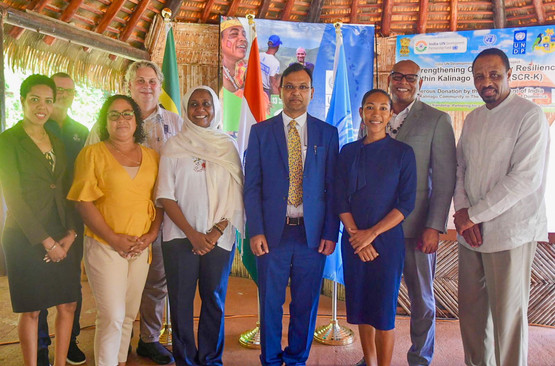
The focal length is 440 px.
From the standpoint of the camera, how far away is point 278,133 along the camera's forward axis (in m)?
2.55

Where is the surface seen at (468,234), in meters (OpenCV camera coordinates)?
(1.08, 0.29, 2.48)

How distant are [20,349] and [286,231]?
2122 millimetres

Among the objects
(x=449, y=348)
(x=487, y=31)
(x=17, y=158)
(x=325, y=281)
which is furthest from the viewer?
(x=487, y=31)

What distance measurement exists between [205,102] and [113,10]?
3.00 meters

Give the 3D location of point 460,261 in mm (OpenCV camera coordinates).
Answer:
(1092, 469, 2619)

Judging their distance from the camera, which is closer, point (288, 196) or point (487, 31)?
point (288, 196)

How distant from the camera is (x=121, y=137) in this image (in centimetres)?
240

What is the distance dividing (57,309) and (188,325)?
2.36 ft

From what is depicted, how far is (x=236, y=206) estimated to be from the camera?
2592 millimetres

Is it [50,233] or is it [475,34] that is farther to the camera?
[475,34]

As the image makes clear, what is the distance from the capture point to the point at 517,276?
2.31 meters

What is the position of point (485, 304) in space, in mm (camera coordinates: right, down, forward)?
(1198, 699, 2521)

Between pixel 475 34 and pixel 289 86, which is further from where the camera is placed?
pixel 475 34

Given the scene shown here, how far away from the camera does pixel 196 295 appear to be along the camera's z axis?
4539 mm

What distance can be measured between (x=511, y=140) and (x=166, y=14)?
277cm

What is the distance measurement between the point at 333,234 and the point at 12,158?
1.77m

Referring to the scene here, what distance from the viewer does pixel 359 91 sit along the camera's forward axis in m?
5.55

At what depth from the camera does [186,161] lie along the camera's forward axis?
252cm

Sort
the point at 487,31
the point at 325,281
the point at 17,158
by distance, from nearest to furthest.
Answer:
the point at 17,158 → the point at 325,281 → the point at 487,31

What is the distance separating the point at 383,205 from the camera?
7.88 feet

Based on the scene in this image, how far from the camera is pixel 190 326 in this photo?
254 centimetres

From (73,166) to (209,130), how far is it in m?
0.86
